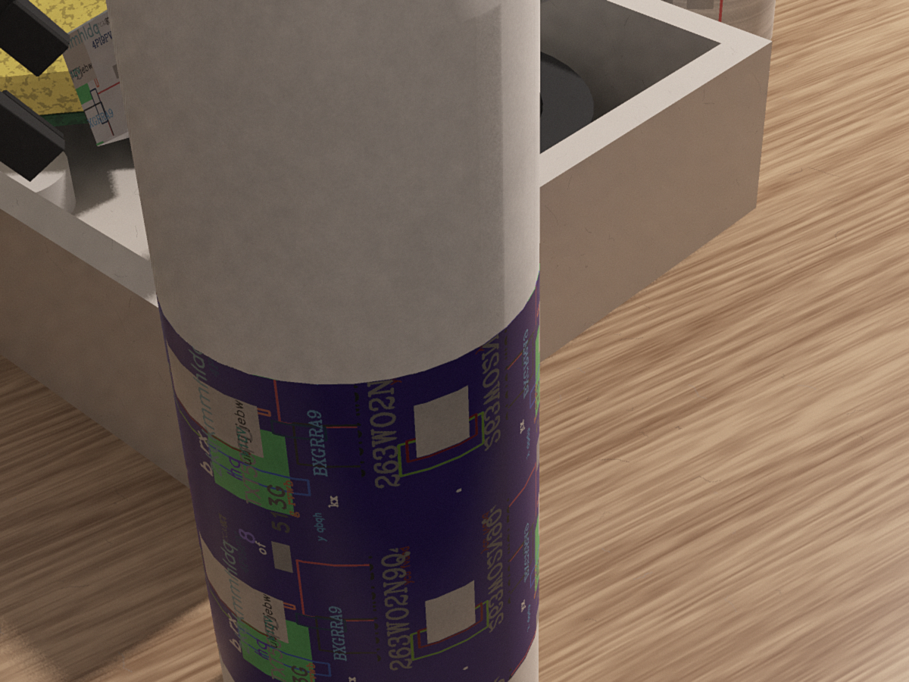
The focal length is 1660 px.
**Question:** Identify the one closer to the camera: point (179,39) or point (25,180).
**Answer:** Point (179,39).

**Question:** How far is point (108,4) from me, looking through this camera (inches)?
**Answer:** 12.8 inches.

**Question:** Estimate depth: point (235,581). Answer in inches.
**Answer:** 15.8 inches.

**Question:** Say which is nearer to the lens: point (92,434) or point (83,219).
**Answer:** Point (92,434).

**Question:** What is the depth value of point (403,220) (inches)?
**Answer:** 12.8 inches.

